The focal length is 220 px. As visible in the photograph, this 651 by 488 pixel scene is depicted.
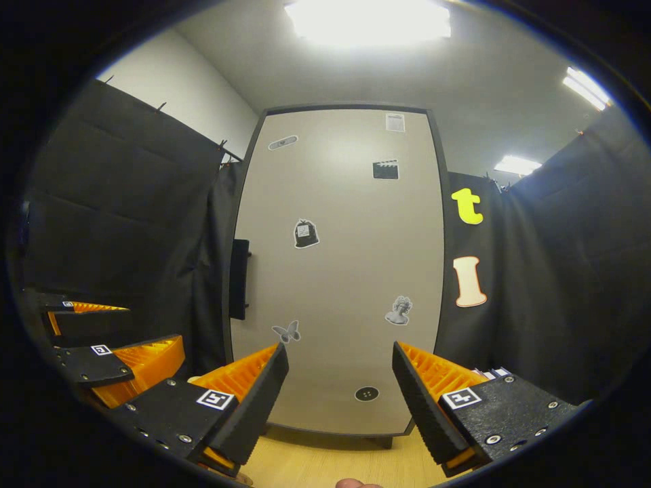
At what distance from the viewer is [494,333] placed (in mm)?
710

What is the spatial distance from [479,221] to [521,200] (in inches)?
12.21

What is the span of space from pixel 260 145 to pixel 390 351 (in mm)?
508

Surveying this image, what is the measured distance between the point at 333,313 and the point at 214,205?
3.787ft

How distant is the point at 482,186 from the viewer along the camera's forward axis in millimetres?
1041

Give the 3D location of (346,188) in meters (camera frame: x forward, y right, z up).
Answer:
(0.348, 0.035, 0.106)

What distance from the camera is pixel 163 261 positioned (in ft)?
2.818

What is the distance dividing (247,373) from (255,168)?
400mm

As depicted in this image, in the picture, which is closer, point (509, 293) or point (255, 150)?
point (255, 150)

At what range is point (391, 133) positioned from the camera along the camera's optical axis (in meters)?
0.349

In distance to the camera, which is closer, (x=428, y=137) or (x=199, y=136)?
(x=428, y=137)

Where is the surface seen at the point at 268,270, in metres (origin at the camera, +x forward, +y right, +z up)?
(0.355, -0.097, -0.051)

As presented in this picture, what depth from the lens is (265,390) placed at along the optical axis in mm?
92

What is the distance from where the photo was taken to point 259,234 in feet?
1.208

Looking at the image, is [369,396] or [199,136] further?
[199,136]

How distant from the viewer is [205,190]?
3.885ft

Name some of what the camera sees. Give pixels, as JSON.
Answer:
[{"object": "pale wooden bench", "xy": [325, 464]}]

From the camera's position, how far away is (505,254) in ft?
2.653
